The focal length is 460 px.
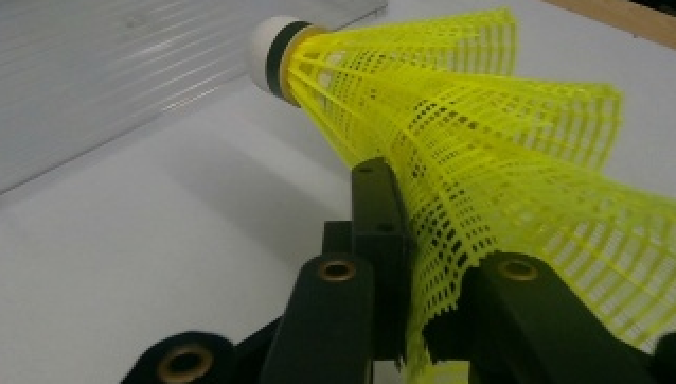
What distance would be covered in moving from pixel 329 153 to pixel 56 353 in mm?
116

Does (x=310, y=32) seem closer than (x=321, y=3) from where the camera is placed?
Yes

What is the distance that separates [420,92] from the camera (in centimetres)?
10.3

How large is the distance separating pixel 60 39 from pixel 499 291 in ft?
0.870

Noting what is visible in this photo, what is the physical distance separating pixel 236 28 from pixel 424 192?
0.206 meters

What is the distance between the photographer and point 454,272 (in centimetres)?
7.6

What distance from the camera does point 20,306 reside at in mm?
150

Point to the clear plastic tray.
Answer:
(73,30)

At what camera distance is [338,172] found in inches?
7.50

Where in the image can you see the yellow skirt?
(465, 147)

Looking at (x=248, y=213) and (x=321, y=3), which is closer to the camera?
(x=248, y=213)

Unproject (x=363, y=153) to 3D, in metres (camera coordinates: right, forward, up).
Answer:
(0.006, 0.113, 0.009)

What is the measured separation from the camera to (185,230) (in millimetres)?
171

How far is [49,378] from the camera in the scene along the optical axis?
13.7cm

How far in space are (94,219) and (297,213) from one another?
0.074 m

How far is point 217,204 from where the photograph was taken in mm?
178

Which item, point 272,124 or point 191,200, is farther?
point 272,124

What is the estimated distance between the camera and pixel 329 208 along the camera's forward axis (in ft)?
0.584

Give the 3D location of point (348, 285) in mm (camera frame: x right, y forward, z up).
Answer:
(2, 67, -13)
